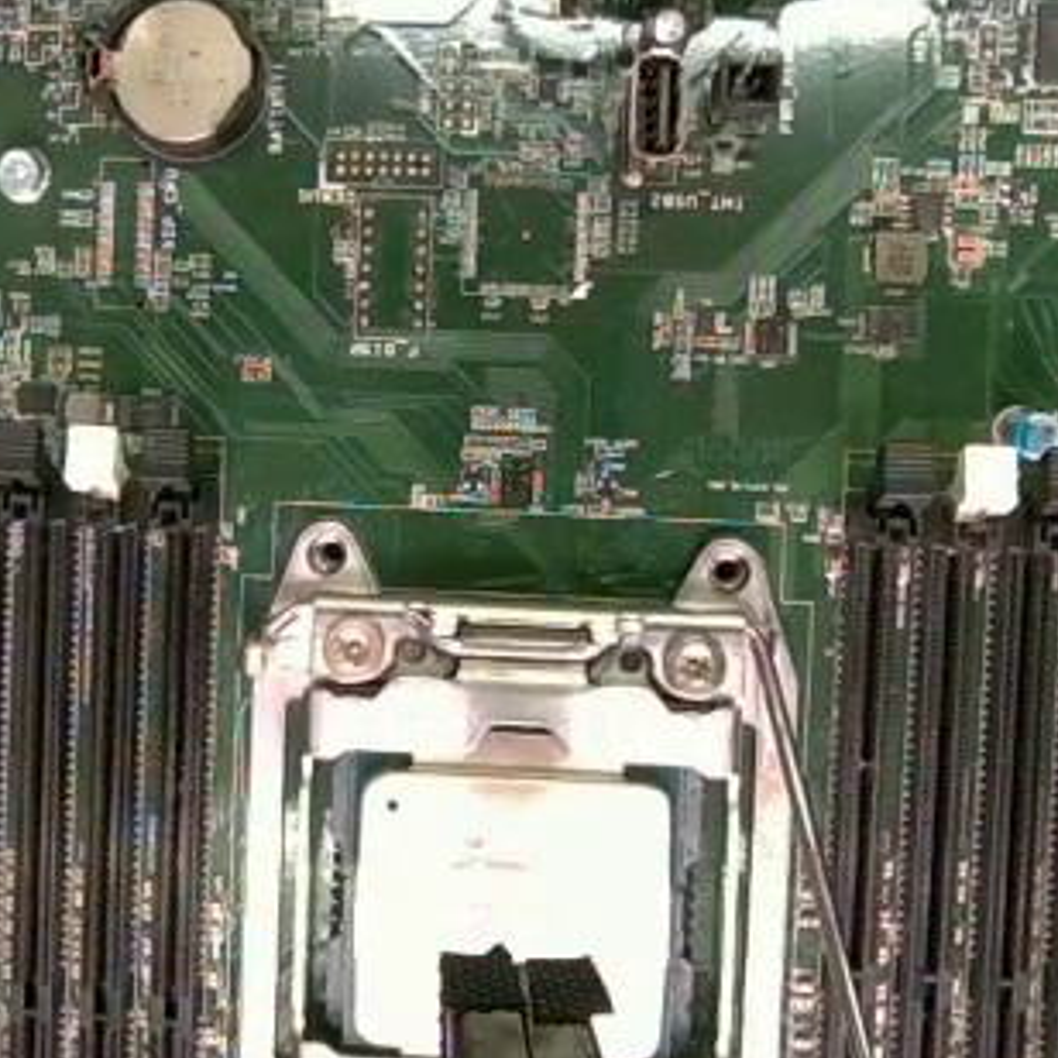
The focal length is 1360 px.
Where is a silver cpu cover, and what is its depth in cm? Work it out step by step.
Pixel: (486, 771)
Endpoints: (244, 826), (790, 837)
Span in the image = √((790 - 244)² + (837 - 826)²) = 546 px
True span ≈ 7.6 cm
Distance = focal length · true span / span in the image = 1360 · 7.6 / 546 = 18.9 cm
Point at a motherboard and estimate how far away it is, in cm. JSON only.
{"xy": [554, 358], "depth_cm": 19.0}
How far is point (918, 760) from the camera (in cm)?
18.5
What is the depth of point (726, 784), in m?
0.19
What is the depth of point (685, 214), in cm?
18.8
